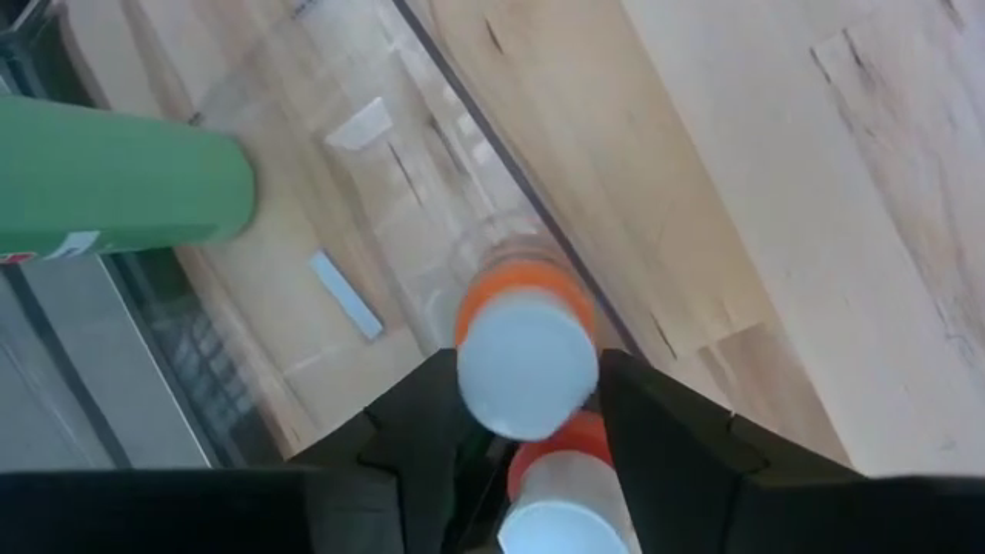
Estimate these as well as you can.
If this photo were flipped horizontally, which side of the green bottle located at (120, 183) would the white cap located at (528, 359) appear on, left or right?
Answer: left
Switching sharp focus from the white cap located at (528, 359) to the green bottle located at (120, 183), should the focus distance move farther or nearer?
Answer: farther
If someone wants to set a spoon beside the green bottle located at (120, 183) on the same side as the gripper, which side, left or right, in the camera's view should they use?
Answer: right
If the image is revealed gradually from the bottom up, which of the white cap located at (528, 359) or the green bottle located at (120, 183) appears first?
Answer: the white cap
